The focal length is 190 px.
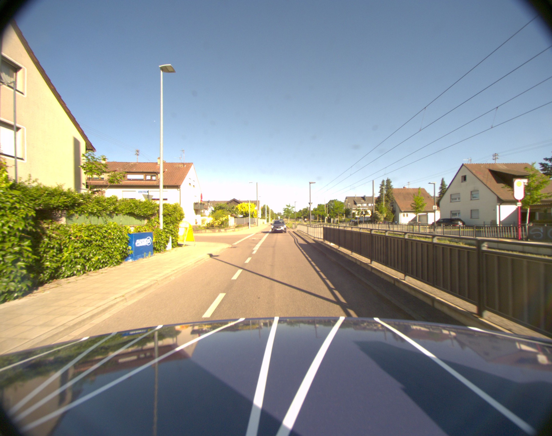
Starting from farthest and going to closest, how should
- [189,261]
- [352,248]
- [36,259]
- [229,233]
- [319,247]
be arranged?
[229,233] > [319,247] > [189,261] > [352,248] > [36,259]

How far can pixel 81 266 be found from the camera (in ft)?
17.3

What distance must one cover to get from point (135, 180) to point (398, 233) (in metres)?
33.9

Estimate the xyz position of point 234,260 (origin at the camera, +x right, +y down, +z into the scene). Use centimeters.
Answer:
(-180, 170, 812)

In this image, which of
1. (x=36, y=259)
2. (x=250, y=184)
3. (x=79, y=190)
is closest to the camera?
(x=36, y=259)

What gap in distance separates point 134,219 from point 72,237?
97.7 inches

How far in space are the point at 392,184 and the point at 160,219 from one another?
50919 mm

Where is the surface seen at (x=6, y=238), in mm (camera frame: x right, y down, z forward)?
(-4801, 333, 3442)

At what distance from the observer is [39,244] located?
14.0ft

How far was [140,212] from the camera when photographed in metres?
7.60

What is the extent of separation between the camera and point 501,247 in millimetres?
9610

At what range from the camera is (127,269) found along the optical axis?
642 cm

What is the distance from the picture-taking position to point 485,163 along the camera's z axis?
29140mm

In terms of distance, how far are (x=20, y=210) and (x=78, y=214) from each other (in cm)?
164

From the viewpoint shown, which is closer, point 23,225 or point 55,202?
point 23,225

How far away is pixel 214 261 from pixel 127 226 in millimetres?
3474

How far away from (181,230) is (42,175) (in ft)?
21.1

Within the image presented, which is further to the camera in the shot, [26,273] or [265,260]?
[265,260]

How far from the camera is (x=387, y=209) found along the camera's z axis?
37.5 metres

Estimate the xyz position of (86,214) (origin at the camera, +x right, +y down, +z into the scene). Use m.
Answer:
(-5.51, -0.17, 5.60)

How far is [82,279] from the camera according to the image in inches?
210

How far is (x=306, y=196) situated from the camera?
48.0 meters

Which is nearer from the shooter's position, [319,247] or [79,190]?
[319,247]
